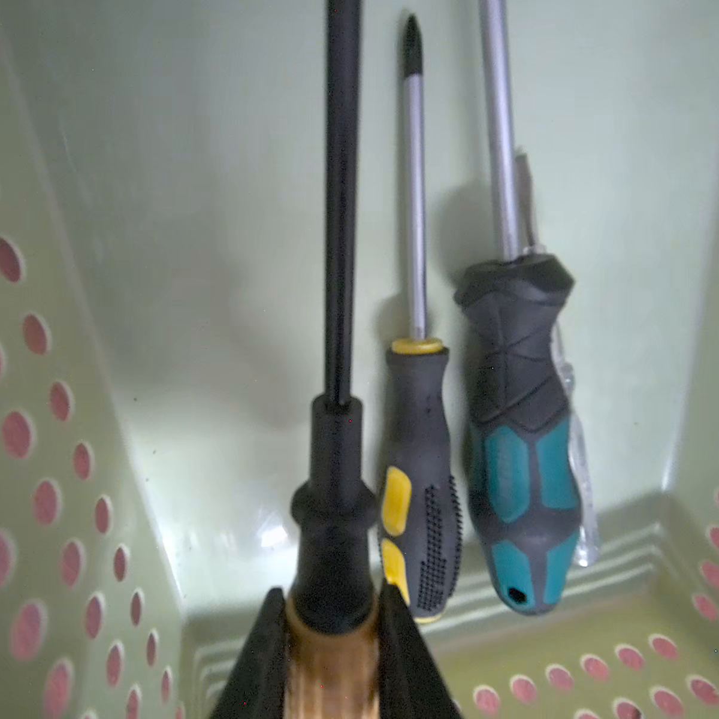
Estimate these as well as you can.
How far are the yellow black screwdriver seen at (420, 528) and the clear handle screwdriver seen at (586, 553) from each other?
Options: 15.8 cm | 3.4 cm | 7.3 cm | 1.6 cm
7.3 cm
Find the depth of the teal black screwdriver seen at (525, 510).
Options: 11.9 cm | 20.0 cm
11.9 cm
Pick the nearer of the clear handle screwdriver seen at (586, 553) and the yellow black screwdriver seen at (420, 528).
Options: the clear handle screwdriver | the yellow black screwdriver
the yellow black screwdriver
